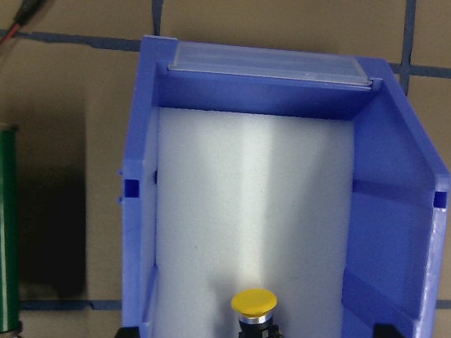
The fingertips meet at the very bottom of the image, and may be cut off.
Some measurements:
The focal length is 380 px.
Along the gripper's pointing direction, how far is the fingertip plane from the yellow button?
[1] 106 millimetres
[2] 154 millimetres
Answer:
[2]
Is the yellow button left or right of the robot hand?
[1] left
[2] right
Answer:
[2]
